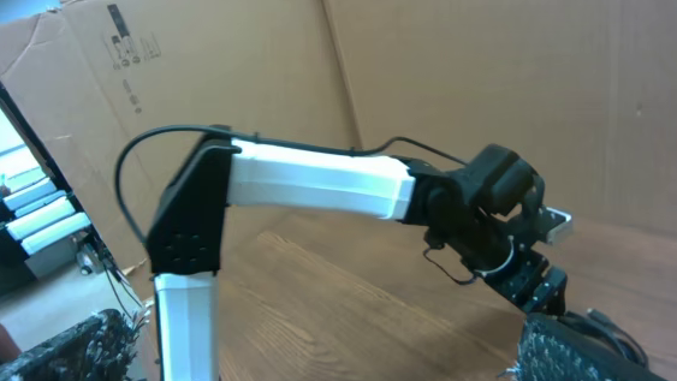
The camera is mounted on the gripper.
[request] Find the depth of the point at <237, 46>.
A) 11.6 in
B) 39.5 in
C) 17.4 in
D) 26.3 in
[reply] B
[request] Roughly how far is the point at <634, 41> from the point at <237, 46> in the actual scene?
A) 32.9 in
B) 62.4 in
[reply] A
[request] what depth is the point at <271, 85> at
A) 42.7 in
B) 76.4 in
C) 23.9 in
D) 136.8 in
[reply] A
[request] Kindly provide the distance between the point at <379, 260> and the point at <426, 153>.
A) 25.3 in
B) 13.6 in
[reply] B
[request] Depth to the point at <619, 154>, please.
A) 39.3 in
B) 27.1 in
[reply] B
